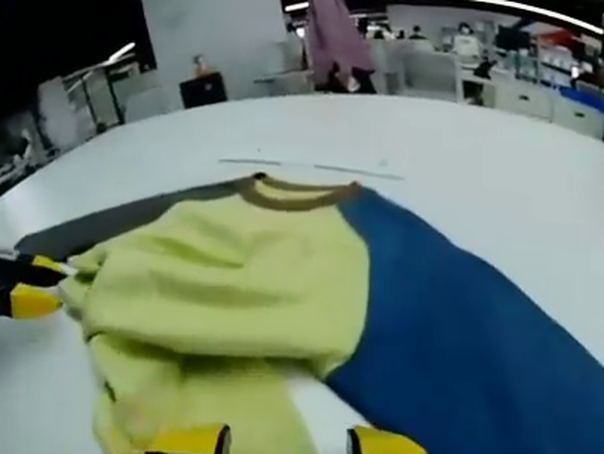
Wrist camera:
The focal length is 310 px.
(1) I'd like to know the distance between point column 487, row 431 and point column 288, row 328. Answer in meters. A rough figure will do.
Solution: 0.12 m
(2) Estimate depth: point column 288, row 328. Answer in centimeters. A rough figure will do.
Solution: 16 cm
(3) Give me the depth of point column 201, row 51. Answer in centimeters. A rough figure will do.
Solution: 262 cm
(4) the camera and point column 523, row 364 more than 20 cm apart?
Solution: no
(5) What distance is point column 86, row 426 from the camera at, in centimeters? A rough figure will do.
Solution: 13 cm
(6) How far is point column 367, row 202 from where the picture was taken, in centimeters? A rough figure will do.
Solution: 28 cm
